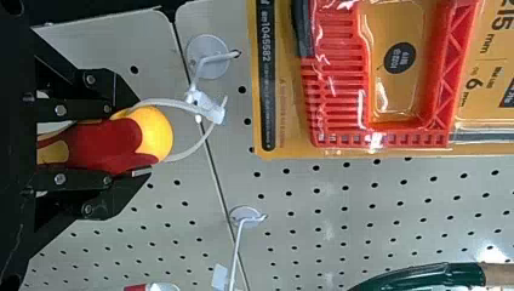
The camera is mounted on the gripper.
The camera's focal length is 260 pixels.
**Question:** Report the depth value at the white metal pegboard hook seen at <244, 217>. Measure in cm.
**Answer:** 28.8 cm

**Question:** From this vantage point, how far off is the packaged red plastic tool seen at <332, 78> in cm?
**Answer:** 12.1 cm

